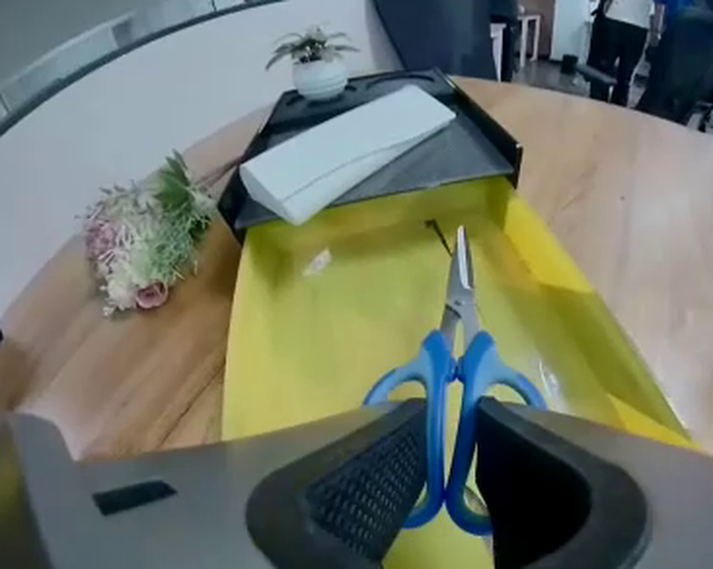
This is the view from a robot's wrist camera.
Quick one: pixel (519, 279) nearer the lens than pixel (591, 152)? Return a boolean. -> true
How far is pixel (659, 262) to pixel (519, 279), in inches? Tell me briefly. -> Around 5.1 in, point to point.
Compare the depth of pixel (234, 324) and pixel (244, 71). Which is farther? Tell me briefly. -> I'd go with pixel (244, 71).
